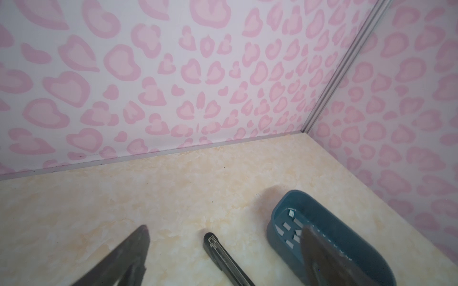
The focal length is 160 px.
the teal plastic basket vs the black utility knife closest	the black utility knife
